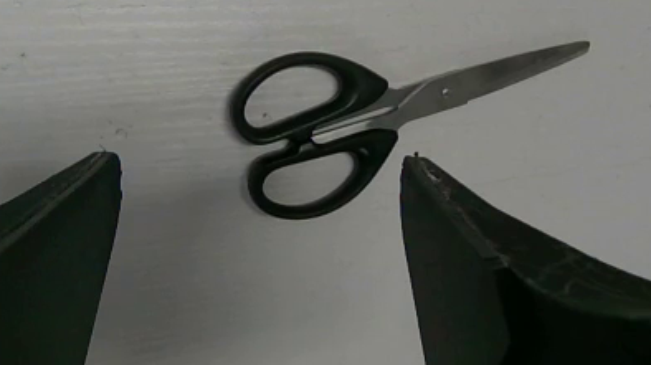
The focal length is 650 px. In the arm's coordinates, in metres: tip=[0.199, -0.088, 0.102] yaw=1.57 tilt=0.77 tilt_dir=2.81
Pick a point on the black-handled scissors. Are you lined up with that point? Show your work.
Black-handled scissors: at (367, 108)
Spot straight below the gripper: (191, 101)
Error right in the picture ~ 0.068 m
Error up in the picture ~ -0.006 m
Picture right, in the arm's axes = (cos(yaw), sin(yaw)) = (cos(1.57), sin(1.57)) = (0.001, 1.000)
Picture up, in the arm's axes = (-sin(yaw), cos(yaw)) = (-1.000, 0.001)
Move = error right * picture right + error up * picture up = 0.068 * (0.001, 1.000) + (-0.006) * (-1.000, 0.001) = (0.006, 0.068) m
New position = tip + move = (0.199, -0.088) + (0.006, 0.068) = (0.205, -0.020) m
Length of the move = sqrt(0.006**2 + 0.068**2) = 0.068 m
Lined up (within 0.02 m)? 0.068 >= 0.02, so no
